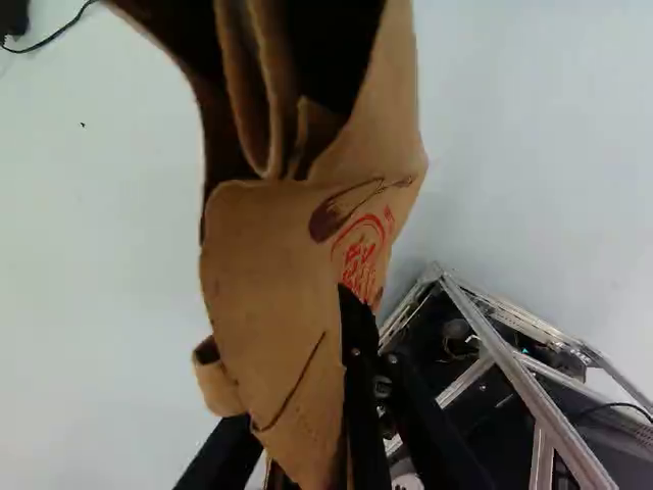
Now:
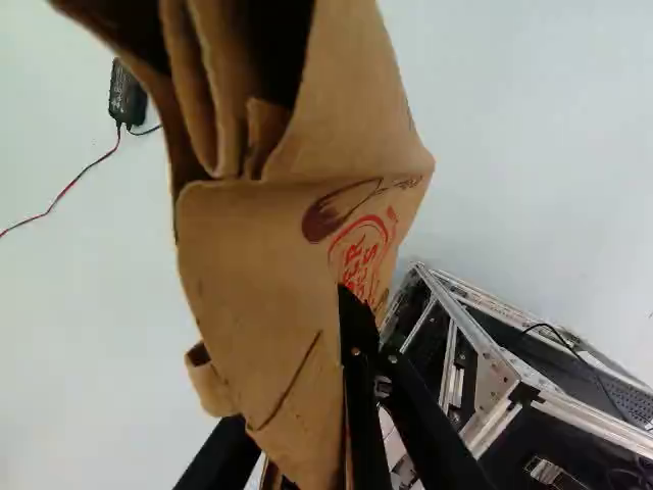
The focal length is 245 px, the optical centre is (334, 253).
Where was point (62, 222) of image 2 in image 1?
out of view
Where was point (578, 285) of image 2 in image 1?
[607, 295]
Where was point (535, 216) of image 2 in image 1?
[587, 215]
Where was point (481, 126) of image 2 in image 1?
[553, 82]
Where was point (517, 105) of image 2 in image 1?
[605, 59]
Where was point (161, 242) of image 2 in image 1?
[80, 221]
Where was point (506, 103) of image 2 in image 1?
[592, 53]
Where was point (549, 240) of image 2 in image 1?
[593, 244]
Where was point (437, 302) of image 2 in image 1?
[494, 365]
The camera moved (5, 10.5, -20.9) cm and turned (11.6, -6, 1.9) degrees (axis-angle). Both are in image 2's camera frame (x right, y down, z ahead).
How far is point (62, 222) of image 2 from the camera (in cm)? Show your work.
Match in image 1: out of view, so can't triangulate
Depth by eye ≈ 88.5 cm
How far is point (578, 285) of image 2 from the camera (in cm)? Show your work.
Match in image 1: (607, 295)
Lens distortion: too large to triangulate
Depth by eye ≈ 72.4 cm
